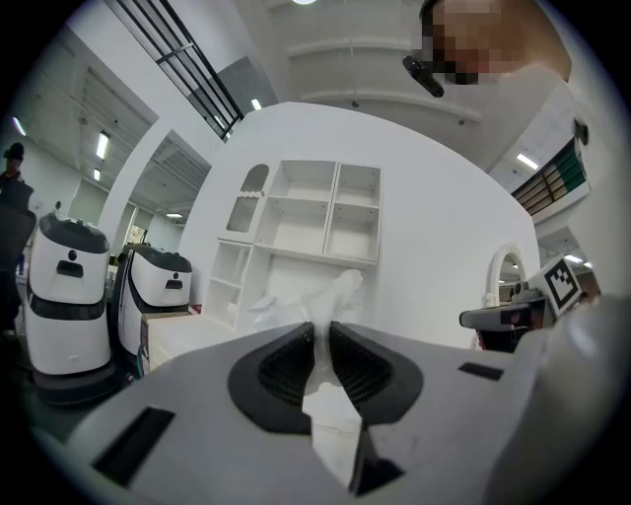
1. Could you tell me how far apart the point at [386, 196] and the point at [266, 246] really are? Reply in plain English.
distance from the point at [386, 196] to the point at [266, 246] is roughly 93.8 centimetres
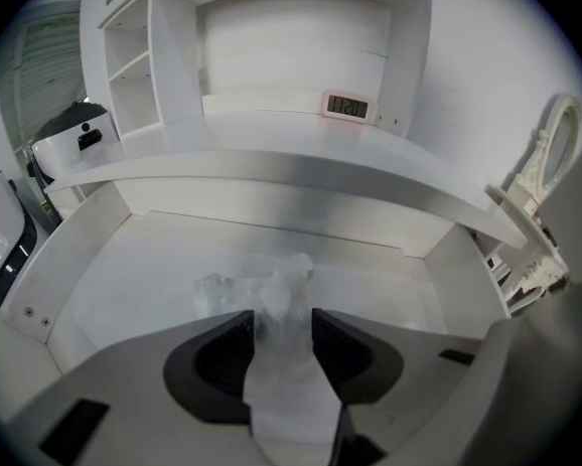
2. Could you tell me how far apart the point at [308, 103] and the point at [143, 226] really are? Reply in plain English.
distance from the point at [308, 103] to the point at [143, 226] is roughly 60.6 centimetres
